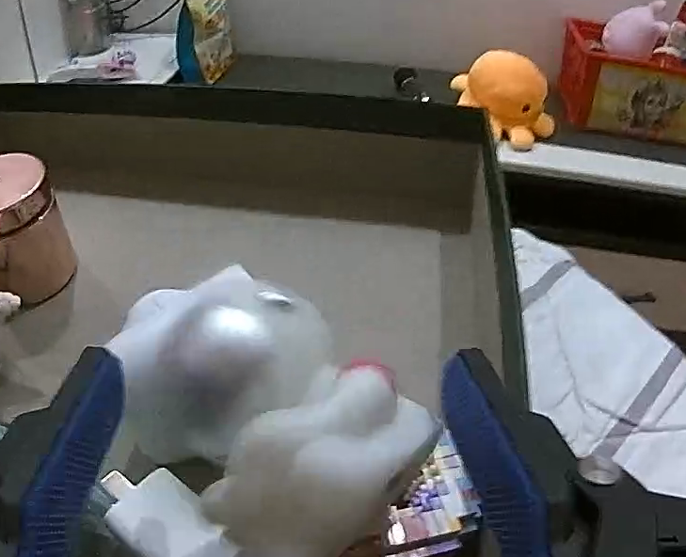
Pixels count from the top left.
[INFO] camera-to-white adapter at 188,546 distance: 12.4 cm
[INFO] pixel 579,354 depth from viewpoint: 22.3 cm
[INFO] distance from pixel 335,225 to the white adapter at 188,546: 18.3 cm
[INFO] more distant of pixel 456,400 / pixel 553,439: pixel 456,400
[INFO] distance camera to pixel 525,433: 9.2 cm
[INFO] farther-by pixel 51,16 vs pixel 138,253: 79.5 cm
